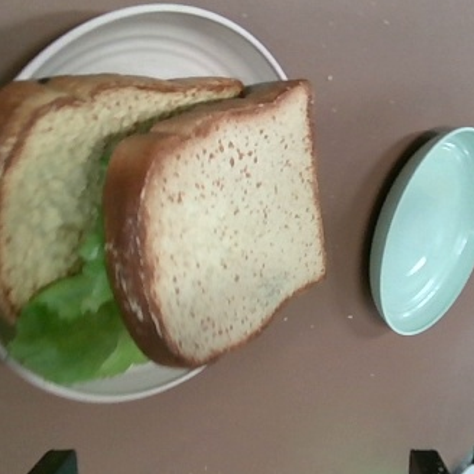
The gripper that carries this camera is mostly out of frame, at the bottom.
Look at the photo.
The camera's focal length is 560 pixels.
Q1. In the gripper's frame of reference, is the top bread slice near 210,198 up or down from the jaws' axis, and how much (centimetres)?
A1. up by 7.7 cm

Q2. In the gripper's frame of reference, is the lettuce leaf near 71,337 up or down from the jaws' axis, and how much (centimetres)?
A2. up by 1.6 cm

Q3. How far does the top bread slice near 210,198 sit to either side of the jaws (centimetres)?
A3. left by 2.0 cm

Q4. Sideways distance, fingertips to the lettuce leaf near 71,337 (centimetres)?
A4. left by 8.2 cm

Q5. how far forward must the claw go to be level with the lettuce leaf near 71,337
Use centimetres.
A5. around 8.4 cm

